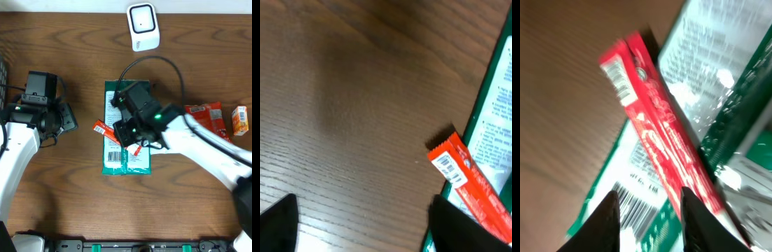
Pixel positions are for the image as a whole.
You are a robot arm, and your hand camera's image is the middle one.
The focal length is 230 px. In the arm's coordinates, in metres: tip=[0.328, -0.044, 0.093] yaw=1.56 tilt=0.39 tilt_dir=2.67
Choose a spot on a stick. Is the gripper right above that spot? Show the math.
Stick: at (472, 185)
Going straight down, the gripper lands at: (339, 153)
Error right in the picture ≈ 0.114 m
Error up in the picture ≈ -0.028 m
Picture right, in the arm's axes = (cos(yaw), sin(yaw)) = (cos(1.56), sin(1.56)) = (0.011, 1.000)
Picture up, in the arm's axes = (-sin(yaw), cos(yaw)) = (-1.000, 0.011)
Move = error right · picture right + error up · picture up = 0.114 · (0.011, 1.000) + (-0.028) · (-1.000, 0.011) = (0.029, 0.114) m
Goal = tip + move = (0.328, -0.044) + (0.029, 0.114) = (0.357, 0.070) m
Distance to move = √(0.029² + 0.114²) = 0.118 m
Lined up (within 0.02 m)? 0.118 ≥ 0.02, so no
